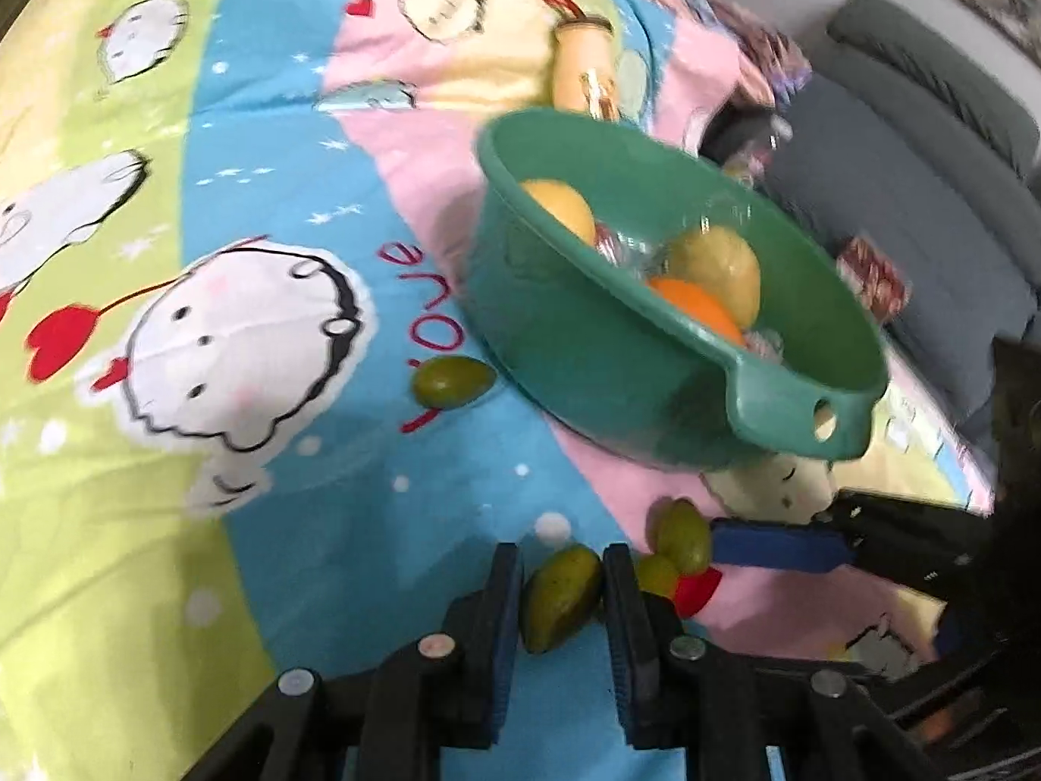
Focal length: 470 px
Question: Determine the physical width of the small green fruit.
Answer: 1.8cm

Question: Estimate the true distance between the yellow bottle at (582, 74) and the green bowl at (628, 393).
Answer: 42.4cm

Question: Compare the depth of the green bowl and the small green fruit. Which is farther?
Answer: The green bowl

